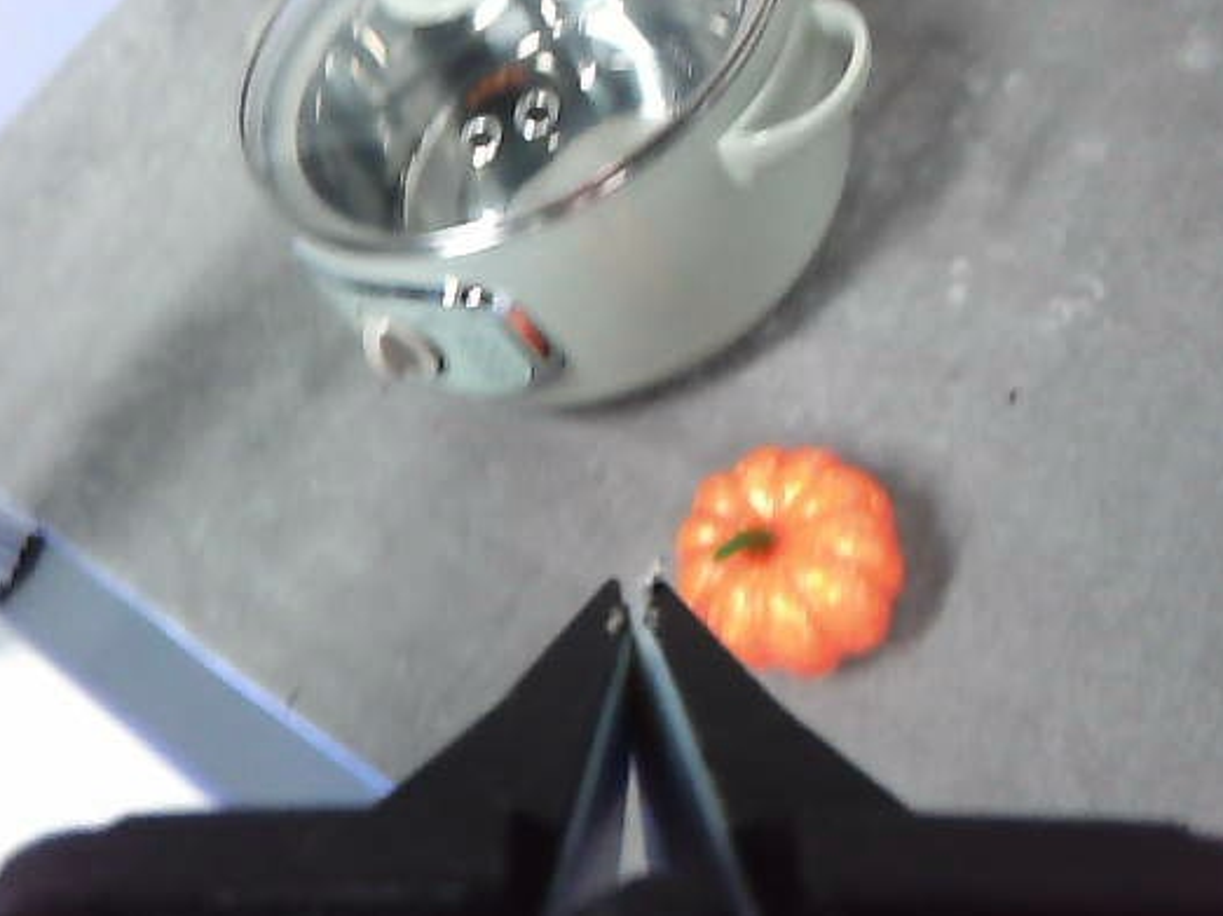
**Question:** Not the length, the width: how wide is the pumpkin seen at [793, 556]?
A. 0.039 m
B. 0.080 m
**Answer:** B

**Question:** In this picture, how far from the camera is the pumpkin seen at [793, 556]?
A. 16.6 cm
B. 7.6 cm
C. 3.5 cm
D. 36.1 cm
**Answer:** D

